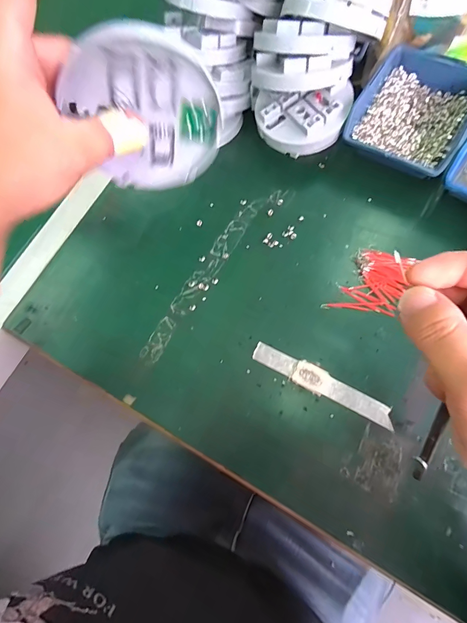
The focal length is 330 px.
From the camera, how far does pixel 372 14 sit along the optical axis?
0.31 m

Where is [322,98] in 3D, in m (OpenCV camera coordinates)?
(0.095, -0.228, 0.357)

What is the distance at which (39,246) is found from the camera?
0.40 m

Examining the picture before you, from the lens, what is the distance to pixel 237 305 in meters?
0.35

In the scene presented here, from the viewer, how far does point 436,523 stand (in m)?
0.27

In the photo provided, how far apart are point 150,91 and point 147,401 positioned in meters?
0.26

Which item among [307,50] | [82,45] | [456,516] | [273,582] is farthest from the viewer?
[273,582]

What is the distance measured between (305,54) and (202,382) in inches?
13.50

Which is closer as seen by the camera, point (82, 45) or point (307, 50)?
point (82, 45)

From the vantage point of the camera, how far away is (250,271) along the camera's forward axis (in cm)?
36.0

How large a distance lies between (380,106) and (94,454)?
24.20 inches

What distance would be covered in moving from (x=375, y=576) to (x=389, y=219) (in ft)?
1.41

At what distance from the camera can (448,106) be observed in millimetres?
369

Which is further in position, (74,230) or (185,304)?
(74,230)

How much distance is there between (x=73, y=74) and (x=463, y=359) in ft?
0.88

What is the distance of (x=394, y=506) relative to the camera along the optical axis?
0.918 feet

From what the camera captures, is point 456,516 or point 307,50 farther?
point 307,50

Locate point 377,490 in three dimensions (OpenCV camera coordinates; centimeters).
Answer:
(12.5, 15.6, 28.5)

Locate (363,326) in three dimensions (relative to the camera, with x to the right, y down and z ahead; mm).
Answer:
(129, 16, 328)

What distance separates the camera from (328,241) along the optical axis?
1.200 ft

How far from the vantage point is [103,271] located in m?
0.41

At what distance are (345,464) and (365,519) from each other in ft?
0.14

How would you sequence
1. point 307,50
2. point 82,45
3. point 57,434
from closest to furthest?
point 82,45 < point 307,50 < point 57,434
